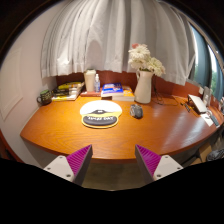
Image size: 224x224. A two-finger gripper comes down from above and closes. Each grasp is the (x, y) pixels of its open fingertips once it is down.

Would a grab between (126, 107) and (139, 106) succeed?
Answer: No

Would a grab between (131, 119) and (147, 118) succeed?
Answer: No

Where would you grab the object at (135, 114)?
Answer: [[128, 112], [143, 113]]

